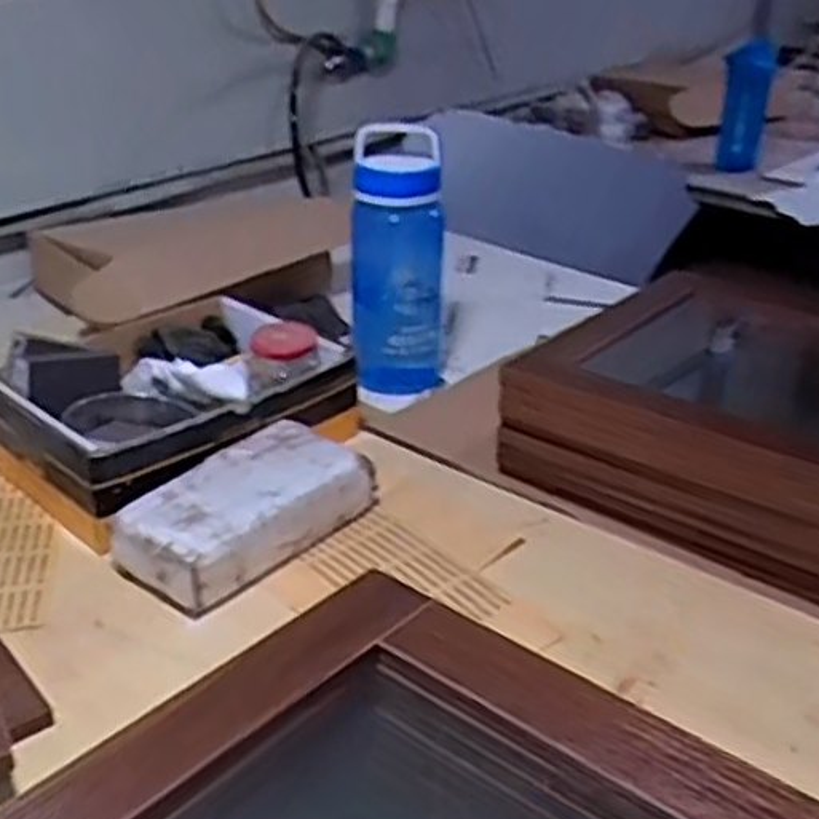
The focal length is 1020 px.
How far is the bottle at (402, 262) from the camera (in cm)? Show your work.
Edge pixels: (397, 123), (397, 401)
Actual size ≈ 31.0 cm
Size in the image = 401 - 123 = 278 px
Distance from the camera = focal length · actual size / size in the image = 1020 · 31.0 / 278 = 113.7 cm
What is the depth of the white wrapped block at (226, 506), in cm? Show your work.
Edge pixels: (132, 579), (347, 446)
Actual size ≈ 21.6 cm
Size in the image = √((347 - 132)² + (579 - 446)²) = 253 px
Distance from the camera = focal length · actual size / size in the image = 1020 · 21.6 / 253 = 87.1 cm
